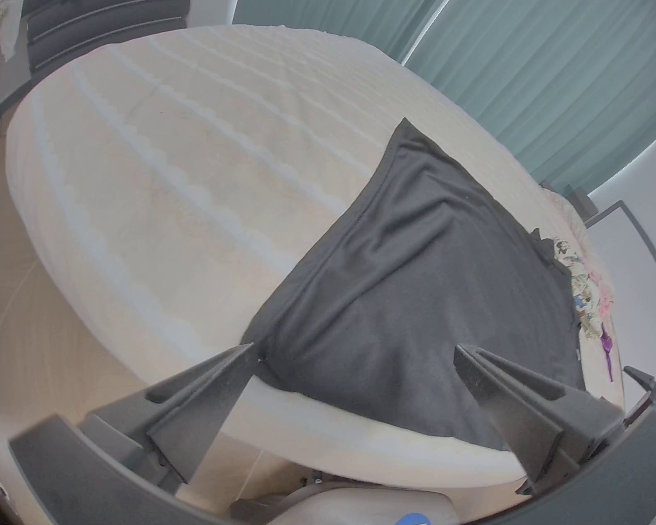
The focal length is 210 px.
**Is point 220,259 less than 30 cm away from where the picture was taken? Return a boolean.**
True

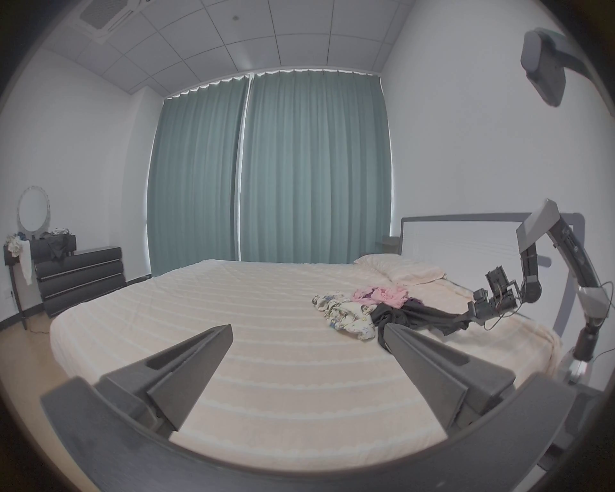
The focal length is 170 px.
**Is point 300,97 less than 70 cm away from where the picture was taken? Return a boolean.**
False

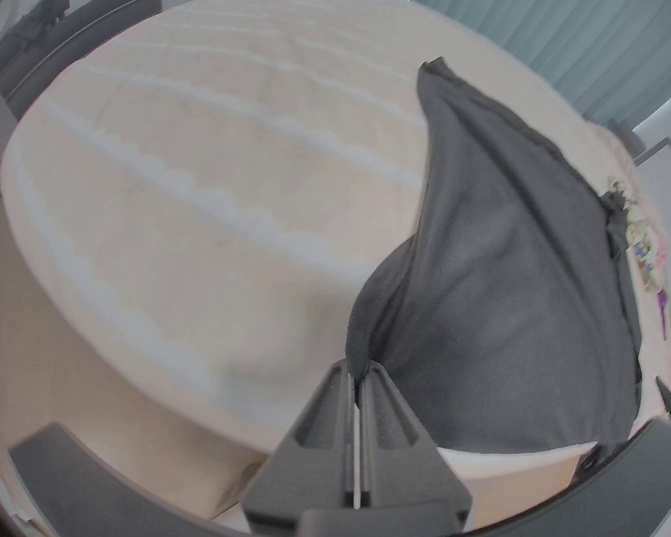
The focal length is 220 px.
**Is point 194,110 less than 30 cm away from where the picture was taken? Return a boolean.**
True

